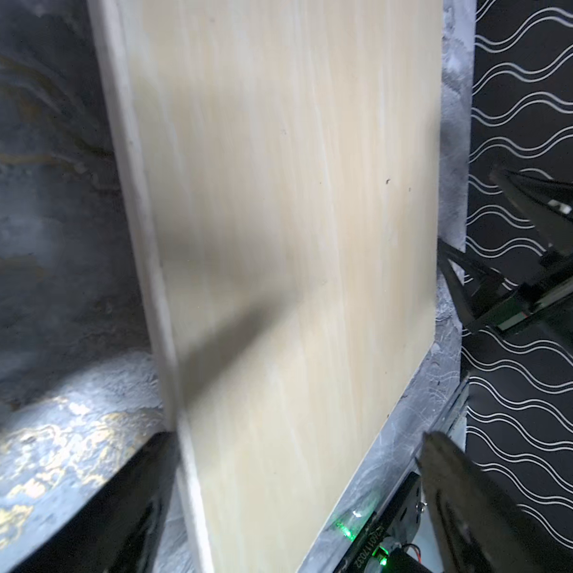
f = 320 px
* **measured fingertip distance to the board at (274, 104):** 0.115 metres
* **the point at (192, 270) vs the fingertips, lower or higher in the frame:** higher
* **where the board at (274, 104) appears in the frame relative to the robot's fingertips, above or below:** above
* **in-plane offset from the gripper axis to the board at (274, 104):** left: 0.012 metres, then up: 0.086 metres
